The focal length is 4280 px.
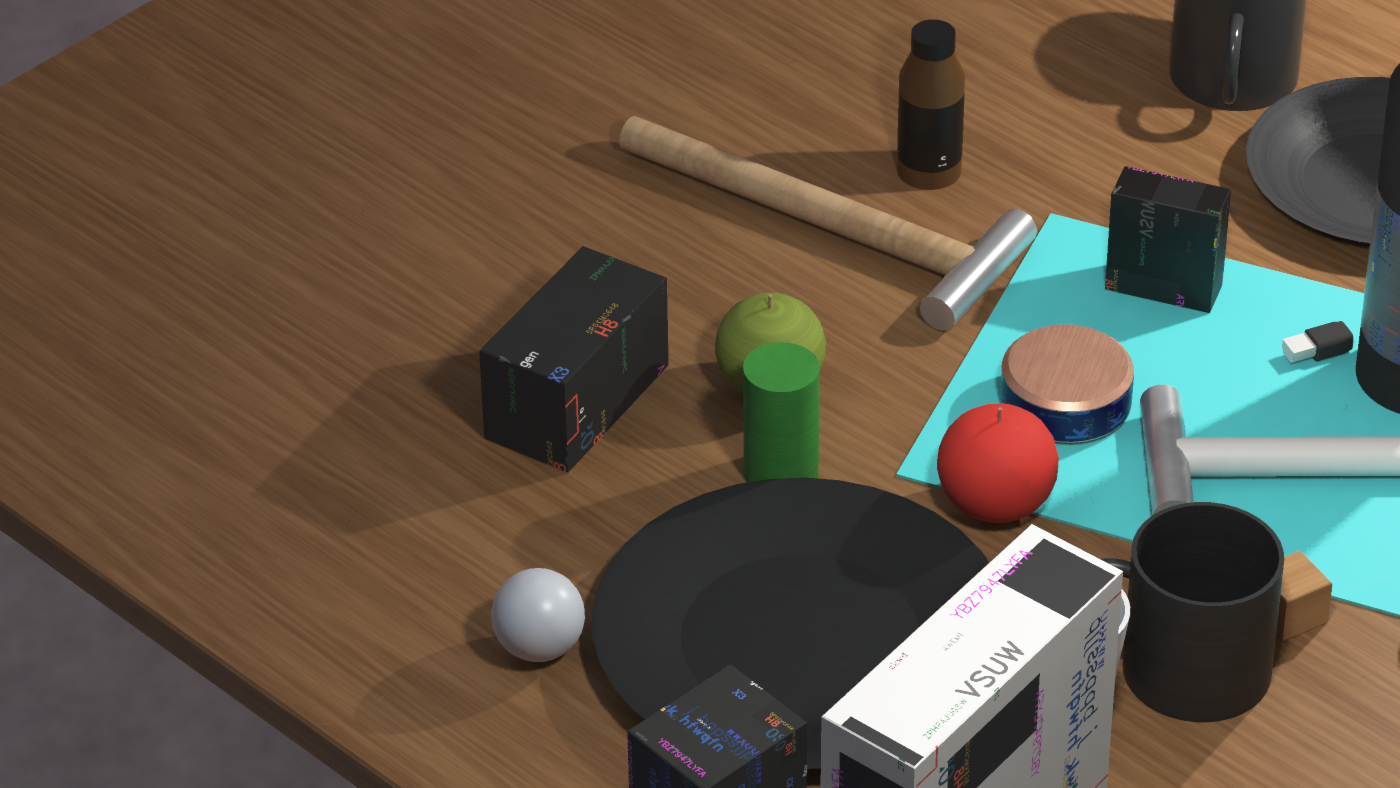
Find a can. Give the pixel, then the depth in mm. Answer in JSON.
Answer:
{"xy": [1069, 381], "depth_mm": 2736}

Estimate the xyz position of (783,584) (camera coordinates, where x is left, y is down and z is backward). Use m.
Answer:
(-0.052, 0.118, -2.646)

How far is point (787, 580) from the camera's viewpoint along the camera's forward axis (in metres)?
2.648

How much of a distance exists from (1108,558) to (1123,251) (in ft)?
1.146

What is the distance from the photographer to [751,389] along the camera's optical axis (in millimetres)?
2663

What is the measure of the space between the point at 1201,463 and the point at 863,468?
0.704 feet

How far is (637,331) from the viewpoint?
2748 millimetres

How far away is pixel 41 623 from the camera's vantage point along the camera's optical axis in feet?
11.955

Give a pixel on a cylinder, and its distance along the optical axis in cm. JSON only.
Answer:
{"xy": [781, 412], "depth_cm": 266.4}

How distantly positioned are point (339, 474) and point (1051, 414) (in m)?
0.456

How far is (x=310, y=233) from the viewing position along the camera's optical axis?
9.572 ft

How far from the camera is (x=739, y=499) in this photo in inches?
105.69

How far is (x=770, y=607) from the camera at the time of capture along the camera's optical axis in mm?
2630

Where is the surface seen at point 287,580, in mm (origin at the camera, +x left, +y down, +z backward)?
(256, 116, -2659)

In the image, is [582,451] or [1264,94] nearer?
[582,451]

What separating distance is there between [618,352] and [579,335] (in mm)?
32

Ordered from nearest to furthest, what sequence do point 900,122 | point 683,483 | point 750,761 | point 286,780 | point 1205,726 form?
point 750,761 < point 1205,726 < point 683,483 < point 900,122 < point 286,780

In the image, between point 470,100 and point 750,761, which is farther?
point 470,100

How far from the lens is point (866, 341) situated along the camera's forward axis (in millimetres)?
2826
